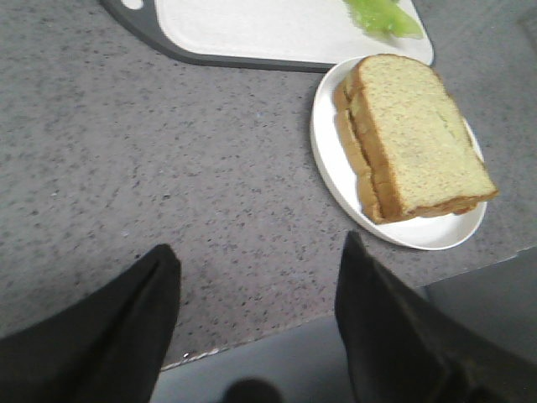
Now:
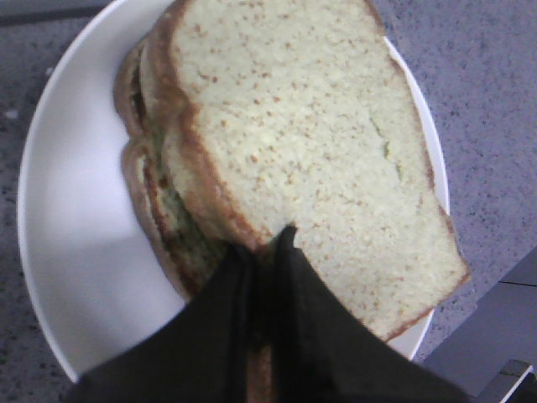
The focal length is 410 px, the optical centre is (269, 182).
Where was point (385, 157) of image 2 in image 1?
[445, 127]
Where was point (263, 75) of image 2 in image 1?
[389, 84]
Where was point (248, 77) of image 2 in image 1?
[383, 84]
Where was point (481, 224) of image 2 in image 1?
[517, 206]
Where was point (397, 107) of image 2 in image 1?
[450, 110]
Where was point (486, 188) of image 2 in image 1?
[517, 188]
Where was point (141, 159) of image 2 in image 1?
[346, 114]
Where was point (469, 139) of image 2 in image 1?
[501, 160]
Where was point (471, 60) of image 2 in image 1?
[496, 121]
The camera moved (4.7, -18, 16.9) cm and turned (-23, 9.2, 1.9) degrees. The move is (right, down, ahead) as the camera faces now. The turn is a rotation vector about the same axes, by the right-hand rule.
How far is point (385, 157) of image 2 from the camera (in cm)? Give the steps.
Same point in image 1: (445, 127)
Lens distortion: small
With the camera's turn undone = (445, 127) rotated by (23, -9.2, -1.9) degrees = (386, -58)
Disparity in y = -58 − 157 = -215 px
Pixels from centre = -58 − 182 = -240 px
Depth = (focal length × move down − pixels from centre × move ahead) / disparity = (410 × (-18) − (-240) × 16.9) / (-215) = (-7380 − (-4056)) / (-215) = -3324 / (-215) = 15.5 cm
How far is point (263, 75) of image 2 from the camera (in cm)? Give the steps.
Same point in image 1: (389, 84)
Lens distortion: small
With the camera's turn undone = (389, 84) rotated by (23, -9.2, -1.9) degrees = (329, -117)
Disparity in y = -117 − 75 = -192 px
Pixels from centre = -117 − 182 = -299 px
Depth = (focal length × move down − pixels from centre × move ahead) / disparity = (410 × (-18) − (-299) × 16.9) / (-192) = (-7380 − (-5053.1)) / (-192) = -2326.9 / (-192) = 12.1 cm
